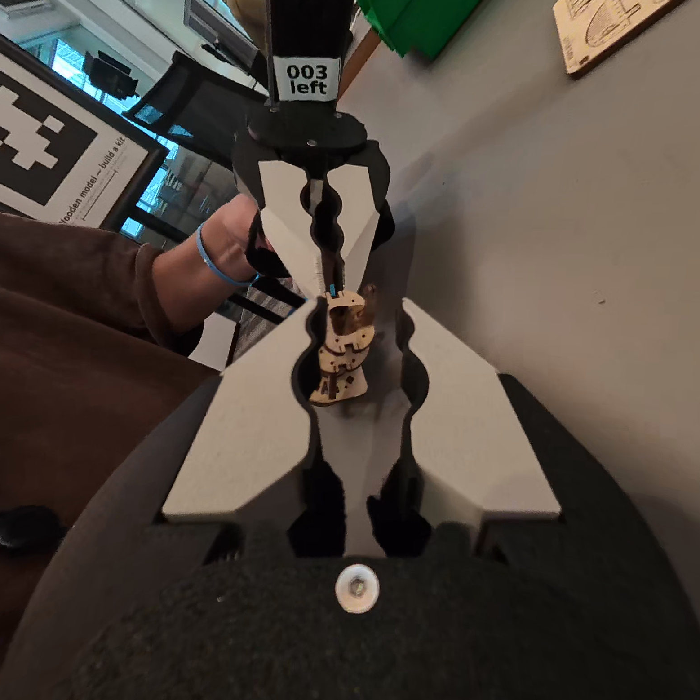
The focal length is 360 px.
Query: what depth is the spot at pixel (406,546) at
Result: Around 150mm.
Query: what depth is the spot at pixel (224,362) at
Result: Around 2827mm.
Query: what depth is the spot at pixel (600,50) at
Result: Around 170mm.
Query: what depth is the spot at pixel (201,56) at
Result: Around 4154mm.
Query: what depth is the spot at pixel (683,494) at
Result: Around 91mm.
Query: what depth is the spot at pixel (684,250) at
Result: Around 112mm.
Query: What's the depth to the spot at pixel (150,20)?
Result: Around 3974mm.
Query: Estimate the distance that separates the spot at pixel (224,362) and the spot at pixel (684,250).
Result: Around 2919mm.
